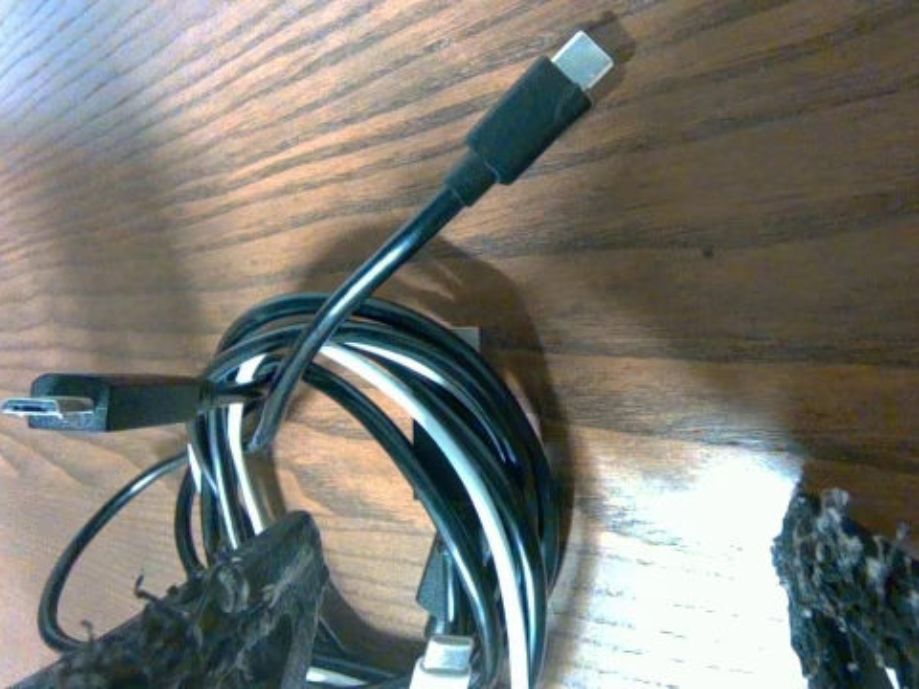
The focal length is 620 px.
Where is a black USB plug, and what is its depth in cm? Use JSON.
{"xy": [73, 402], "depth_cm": 12.1}
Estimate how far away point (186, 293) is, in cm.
18.7
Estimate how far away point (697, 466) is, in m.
0.10
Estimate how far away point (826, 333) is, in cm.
8.9
